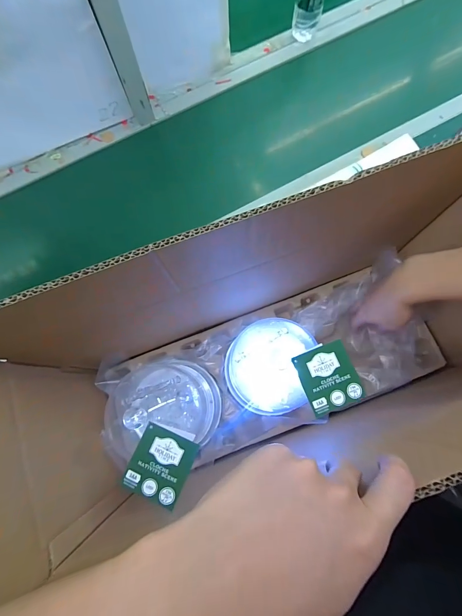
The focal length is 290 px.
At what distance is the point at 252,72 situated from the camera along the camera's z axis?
0.739 m

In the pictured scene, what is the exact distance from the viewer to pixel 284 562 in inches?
5.21

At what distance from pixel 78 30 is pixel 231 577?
31.40 inches

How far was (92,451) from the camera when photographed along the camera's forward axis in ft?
1.314

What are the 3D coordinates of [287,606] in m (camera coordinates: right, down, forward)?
(0.024, 0.129, 0.126)

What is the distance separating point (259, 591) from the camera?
0.415ft

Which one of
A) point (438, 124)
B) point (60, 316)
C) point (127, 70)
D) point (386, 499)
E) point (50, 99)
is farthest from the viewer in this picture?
point (50, 99)

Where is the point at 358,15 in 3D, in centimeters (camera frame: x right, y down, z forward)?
(32.9, -75.5, 75.1)

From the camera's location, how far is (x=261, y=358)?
501 millimetres

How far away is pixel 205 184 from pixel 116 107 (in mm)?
258

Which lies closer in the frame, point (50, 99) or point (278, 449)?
point (278, 449)

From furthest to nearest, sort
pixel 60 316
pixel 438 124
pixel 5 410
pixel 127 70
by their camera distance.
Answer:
pixel 438 124, pixel 127 70, pixel 60 316, pixel 5 410

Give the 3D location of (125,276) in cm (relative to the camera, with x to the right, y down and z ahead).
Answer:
(-16.8, -4.9, 46.2)

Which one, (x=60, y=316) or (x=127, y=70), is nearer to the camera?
(x=60, y=316)

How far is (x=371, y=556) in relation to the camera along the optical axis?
138mm

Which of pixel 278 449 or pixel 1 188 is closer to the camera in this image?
pixel 278 449

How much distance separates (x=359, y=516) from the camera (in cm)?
14.3

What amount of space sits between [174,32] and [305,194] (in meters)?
0.668

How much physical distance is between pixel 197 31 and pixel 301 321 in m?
0.666

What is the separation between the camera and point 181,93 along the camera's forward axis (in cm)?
70.8

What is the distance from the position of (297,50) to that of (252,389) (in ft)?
2.765

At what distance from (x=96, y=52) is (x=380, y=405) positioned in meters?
0.797

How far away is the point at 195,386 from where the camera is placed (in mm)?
483
